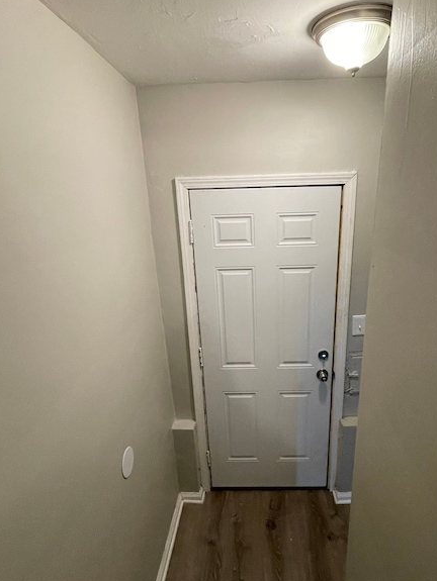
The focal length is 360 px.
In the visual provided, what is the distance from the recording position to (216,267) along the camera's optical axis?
206 centimetres

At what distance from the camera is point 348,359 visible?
6.90 ft

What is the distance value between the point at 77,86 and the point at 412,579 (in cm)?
169

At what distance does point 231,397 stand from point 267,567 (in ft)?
3.18

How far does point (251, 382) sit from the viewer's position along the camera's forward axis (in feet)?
7.30

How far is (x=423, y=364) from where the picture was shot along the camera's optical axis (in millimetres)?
674

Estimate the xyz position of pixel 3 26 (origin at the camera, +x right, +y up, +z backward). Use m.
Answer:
(-0.51, 0.63, -0.94)

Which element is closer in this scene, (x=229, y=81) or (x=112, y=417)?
(x=112, y=417)

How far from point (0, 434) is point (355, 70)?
62.2 inches

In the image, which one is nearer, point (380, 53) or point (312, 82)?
point (380, 53)

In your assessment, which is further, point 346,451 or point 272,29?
point 346,451

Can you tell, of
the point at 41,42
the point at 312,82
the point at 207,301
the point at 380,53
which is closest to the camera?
the point at 41,42

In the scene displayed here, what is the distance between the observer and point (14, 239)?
36.8 inches

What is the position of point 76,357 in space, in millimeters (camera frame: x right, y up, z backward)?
(-443, -216, -1171)

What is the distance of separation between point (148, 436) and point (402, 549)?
4.33 ft

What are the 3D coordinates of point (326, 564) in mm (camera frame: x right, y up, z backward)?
(625, -1584, -1931)

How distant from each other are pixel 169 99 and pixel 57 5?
798mm

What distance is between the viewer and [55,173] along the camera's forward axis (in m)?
1.12

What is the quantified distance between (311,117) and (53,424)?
1736 mm

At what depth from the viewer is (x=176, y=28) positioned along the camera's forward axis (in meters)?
1.25

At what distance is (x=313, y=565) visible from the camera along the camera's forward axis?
194cm

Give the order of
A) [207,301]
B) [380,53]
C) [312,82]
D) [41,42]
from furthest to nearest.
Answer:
[207,301], [312,82], [380,53], [41,42]

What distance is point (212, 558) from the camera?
2.04 meters
